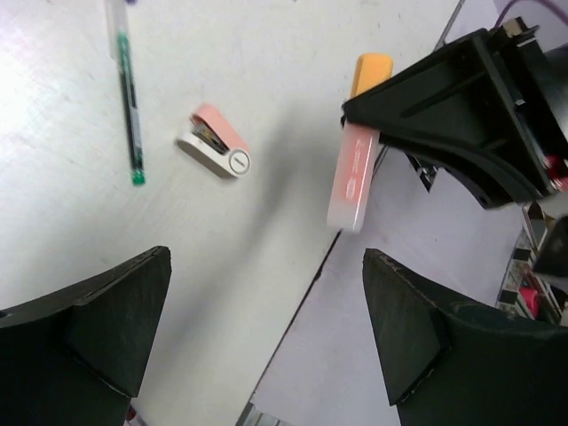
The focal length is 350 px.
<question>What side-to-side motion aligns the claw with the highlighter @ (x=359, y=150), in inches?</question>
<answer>2.3 inches to the right</answer>
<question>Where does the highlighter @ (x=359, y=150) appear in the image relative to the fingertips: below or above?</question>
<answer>above</answer>
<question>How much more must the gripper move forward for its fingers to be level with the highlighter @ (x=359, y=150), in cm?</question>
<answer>9.5 centimeters</answer>
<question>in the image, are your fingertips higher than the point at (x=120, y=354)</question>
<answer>yes</answer>
